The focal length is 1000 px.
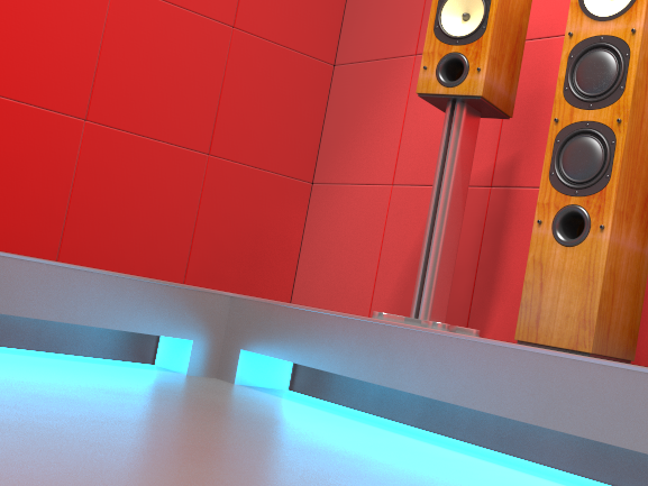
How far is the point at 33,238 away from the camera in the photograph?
3397 millimetres

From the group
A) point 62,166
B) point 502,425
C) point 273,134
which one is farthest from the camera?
point 273,134

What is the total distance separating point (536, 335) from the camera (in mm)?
2316

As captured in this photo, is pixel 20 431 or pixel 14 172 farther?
pixel 14 172

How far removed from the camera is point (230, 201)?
3.86 metres

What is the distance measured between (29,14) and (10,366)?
58.8 inches

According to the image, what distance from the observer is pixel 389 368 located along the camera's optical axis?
2.35m

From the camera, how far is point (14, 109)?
3333 millimetres

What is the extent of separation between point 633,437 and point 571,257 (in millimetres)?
586

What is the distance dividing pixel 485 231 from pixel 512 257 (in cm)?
16

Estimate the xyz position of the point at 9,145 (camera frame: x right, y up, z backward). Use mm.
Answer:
(-1035, 323, -3332)

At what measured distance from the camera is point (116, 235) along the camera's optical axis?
3.58 meters

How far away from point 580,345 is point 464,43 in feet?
3.08

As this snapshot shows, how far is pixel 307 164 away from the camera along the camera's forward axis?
13.3 ft

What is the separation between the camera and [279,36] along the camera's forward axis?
3943mm

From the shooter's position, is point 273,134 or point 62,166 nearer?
point 62,166

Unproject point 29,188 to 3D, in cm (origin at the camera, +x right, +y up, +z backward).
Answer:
(-98, 18, -338)

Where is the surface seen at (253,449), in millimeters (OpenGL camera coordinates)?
(-119, -349, -1690)

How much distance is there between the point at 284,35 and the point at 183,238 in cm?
92

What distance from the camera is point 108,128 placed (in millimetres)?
3537

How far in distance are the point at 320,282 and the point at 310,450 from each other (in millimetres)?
2139

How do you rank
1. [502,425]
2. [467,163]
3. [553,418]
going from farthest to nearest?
1. [467,163]
2. [502,425]
3. [553,418]

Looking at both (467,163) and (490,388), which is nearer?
(490,388)
